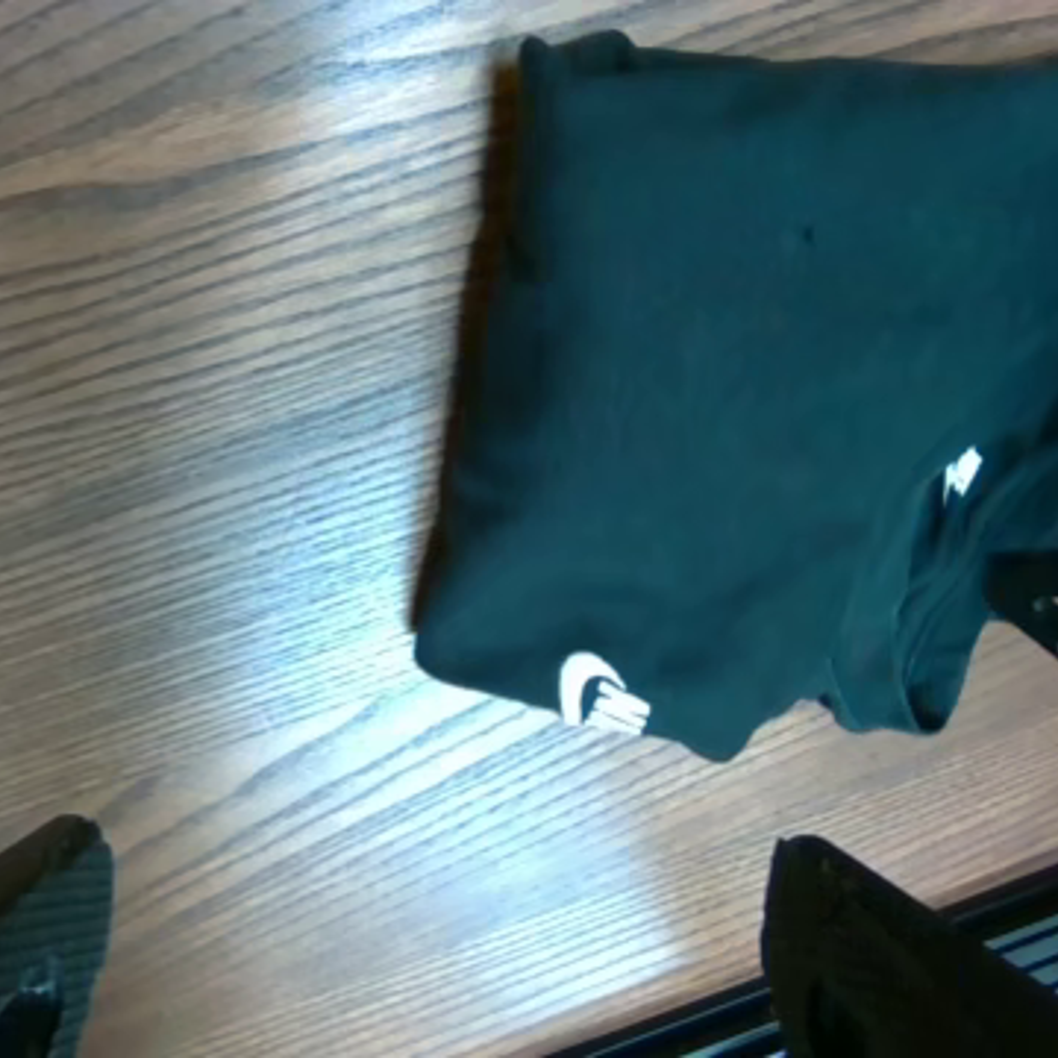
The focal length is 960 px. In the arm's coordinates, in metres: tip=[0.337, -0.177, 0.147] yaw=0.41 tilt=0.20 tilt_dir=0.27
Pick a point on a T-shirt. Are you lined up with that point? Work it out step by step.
T-shirt: pixel (868, 268)
Where the gripper would land: (316, 374)
Gap right in the image ≈ 0.125 m
Gap up in the image ≈ 0.027 m
Image right, in the arm's axes = (cos(yaw), sin(yaw)) = (cos(0.41), sin(0.41)) = (0.917, 0.399)
Image up, in the arm's axes = (-sin(yaw), cos(yaw)) = (-0.399, 0.917)
Move = gap right × image right + gap up × image up = 0.125 × (0.917, 0.399) + 0.027 × (-0.399, 0.917) = (0.104, 0.075) m
New position = tip + move = (0.337, -0.177) + (0.104, 0.075) = (0.441, -0.102) m
Distance to move = √(0.104² + 0.075²) = 0.128 m
Lined up (within 0.02 m)? 0.128 ≥ 0.02, so no
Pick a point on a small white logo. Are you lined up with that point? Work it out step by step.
Small white logo: pixel (621, 709)
Where the gripper would land: (316, 374)
Gap right in the image ≈ 0.077 m
Gap up in the image ≈ -0.091 m
Image right, in the arm's axes = (cos(yaw), sin(yaw)) = (cos(0.41), sin(0.41)) = (0.917, 0.399)
Image up, in the arm's axes = (-sin(yaw), cos(yaw)) = (-0.399, 0.917)
Move = gap right × image right + gap up × image up = 0.077 × (0.917, 0.399) + (-0.091) × (-0.399, 0.917) = (0.107, -0.053) m
New position = tip + move = (0.337, -0.177) + (0.107, -0.053) = (0.444, -0.230) m
Distance to move = √(0.107² + (-0.053)²) = 0.119 m
Lined up (within 0.02 m)? 0.119 ≥ 0.02, so no
